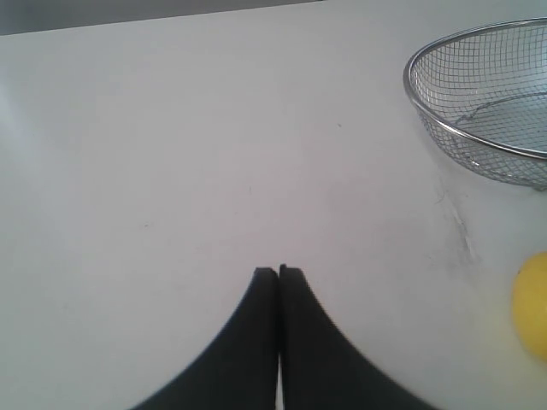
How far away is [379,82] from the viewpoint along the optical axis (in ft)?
1.626

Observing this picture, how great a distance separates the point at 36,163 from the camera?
406 millimetres

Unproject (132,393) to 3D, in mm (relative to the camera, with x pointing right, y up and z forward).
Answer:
(-77, -114, 233)

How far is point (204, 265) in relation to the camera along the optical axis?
0.300m

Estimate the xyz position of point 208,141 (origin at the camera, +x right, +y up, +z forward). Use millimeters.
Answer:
(-63, 45, 422)

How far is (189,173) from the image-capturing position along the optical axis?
0.382 meters

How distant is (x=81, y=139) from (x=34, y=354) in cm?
24.0

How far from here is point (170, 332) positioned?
260 mm

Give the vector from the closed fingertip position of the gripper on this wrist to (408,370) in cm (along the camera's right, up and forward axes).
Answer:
(7.4, -7.0, 11.5)

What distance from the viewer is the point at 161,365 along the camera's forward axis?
0.245 meters

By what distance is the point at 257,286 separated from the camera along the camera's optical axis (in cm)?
10.4

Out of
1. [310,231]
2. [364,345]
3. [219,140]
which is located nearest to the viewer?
[364,345]

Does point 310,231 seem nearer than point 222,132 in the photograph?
Yes

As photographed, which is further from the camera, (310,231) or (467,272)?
(310,231)

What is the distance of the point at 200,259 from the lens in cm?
30.4

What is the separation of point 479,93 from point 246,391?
448 mm

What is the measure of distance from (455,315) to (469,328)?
0.010m

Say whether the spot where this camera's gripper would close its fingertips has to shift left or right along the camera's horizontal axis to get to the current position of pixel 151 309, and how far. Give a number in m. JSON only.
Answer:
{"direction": "left", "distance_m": 0.080}

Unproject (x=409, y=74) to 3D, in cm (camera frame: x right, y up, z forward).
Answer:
(11.9, 9.6, 36.5)

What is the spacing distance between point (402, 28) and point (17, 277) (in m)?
0.565

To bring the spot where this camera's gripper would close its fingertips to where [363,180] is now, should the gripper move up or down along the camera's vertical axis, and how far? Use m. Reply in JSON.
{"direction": "up", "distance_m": 0.037}

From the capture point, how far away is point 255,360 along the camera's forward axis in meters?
0.073

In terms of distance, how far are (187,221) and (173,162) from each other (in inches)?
3.33

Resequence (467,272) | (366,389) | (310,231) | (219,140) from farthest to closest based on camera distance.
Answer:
1. (219,140)
2. (310,231)
3. (467,272)
4. (366,389)

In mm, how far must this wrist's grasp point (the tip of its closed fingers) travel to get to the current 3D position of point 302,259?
182

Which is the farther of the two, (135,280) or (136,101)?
(136,101)

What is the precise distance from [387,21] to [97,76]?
42.1 centimetres
